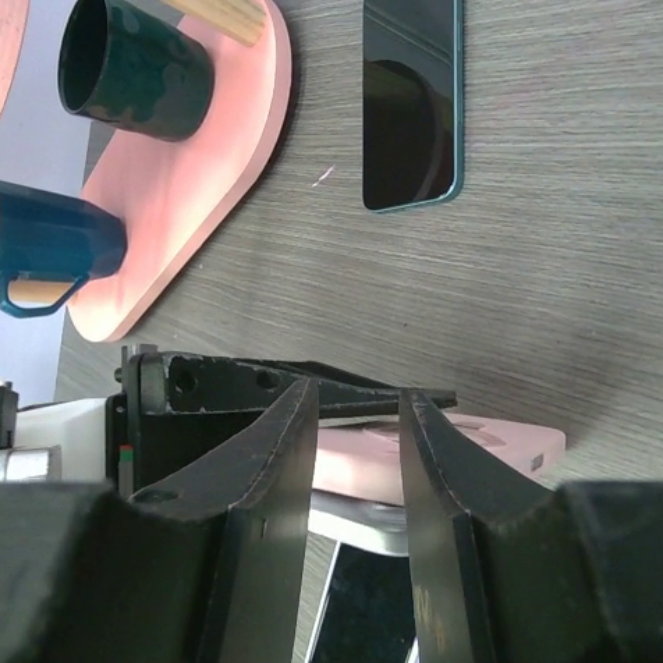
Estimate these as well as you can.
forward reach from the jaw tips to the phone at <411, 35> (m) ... 0.264
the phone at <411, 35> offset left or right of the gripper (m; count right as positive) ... 0.029
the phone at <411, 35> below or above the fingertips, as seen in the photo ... above
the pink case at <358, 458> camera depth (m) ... 0.155
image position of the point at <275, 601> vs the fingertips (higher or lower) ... lower
